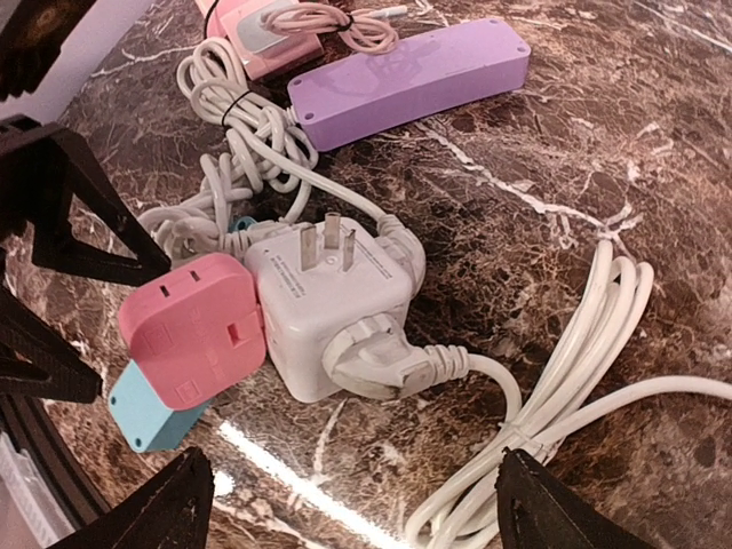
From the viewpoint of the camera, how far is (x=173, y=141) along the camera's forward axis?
32.3cm

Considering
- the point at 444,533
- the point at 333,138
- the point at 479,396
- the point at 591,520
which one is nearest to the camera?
the point at 591,520

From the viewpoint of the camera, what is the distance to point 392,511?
0.581 feet

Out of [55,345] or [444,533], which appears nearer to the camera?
[55,345]

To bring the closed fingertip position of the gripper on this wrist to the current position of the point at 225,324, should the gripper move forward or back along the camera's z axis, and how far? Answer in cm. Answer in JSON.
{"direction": "forward", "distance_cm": 5.1}

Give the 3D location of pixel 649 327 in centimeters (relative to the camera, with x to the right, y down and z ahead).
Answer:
(15.6, 2.8, 16.7)

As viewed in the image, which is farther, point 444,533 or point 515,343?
point 515,343

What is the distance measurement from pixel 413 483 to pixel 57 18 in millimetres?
241

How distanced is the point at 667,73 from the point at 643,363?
0.220 m

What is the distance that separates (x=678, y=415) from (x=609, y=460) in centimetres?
4.6

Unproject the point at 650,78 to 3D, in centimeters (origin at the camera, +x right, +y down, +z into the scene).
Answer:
(21.8, -14.5, 20.7)

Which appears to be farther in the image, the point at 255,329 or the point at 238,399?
the point at 238,399

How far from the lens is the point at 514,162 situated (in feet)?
0.719

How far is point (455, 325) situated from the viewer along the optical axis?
20.0 centimetres

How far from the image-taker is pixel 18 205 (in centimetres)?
12.9

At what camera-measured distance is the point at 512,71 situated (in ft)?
0.713

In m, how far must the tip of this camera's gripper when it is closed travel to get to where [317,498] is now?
0.121

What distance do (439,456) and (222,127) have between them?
296 mm

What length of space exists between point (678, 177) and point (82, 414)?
0.470 metres

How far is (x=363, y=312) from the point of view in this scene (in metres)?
0.146

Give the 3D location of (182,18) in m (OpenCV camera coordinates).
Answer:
(-0.238, -0.353, 0.425)

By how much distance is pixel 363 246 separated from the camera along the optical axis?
167 mm

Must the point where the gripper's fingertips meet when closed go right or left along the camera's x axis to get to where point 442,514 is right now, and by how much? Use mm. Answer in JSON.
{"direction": "right", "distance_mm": 38}

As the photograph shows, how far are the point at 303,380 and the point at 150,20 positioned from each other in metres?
0.622

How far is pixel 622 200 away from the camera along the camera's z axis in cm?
19.1

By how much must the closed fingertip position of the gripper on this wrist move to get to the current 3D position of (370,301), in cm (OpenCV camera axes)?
(0.5, -4.2, 5.4)

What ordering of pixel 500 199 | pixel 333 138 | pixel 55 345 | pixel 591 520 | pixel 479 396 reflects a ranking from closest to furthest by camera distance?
pixel 591 520 → pixel 55 345 → pixel 479 396 → pixel 500 199 → pixel 333 138
